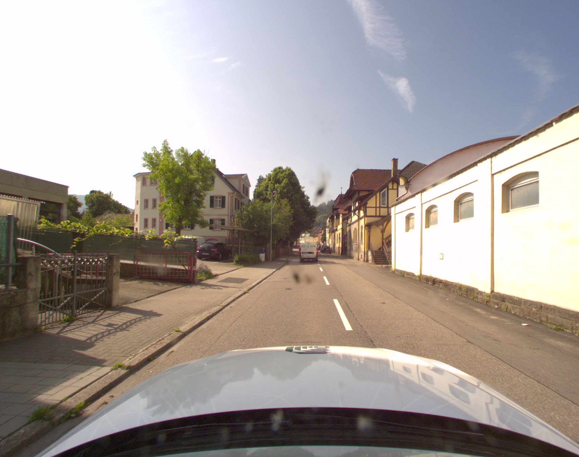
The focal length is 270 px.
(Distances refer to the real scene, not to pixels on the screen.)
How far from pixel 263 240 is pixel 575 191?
23.0 m

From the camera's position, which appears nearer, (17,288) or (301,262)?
(17,288)

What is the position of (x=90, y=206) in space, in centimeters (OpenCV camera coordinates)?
(-4826, -503, 6898)

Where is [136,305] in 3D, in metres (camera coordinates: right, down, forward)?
(-3.51, 1.77, 6.33)

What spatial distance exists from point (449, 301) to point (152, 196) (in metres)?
42.1

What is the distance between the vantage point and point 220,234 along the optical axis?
38.9 m

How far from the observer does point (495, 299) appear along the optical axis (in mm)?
6535

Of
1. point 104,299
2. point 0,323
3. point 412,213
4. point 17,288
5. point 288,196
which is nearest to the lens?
point 0,323

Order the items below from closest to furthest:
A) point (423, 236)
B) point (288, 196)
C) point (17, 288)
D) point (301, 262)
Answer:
1. point (17, 288)
2. point (423, 236)
3. point (301, 262)
4. point (288, 196)

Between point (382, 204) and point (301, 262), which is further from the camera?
point (382, 204)

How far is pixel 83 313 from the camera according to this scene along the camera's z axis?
553cm

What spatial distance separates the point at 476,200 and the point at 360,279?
630 cm

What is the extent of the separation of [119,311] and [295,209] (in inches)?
1304

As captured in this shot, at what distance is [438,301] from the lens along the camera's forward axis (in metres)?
7.32

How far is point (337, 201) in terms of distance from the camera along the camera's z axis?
2520 inches

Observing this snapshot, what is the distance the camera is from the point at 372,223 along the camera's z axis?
2522 centimetres

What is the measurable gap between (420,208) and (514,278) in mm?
6020

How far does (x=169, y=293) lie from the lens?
324 inches

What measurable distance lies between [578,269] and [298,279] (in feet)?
30.1

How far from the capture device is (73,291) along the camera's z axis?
20.5ft

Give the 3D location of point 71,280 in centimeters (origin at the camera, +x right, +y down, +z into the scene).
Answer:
(-495, 119, 638)

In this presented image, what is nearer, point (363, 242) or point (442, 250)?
point (442, 250)

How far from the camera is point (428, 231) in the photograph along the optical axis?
35.7ft
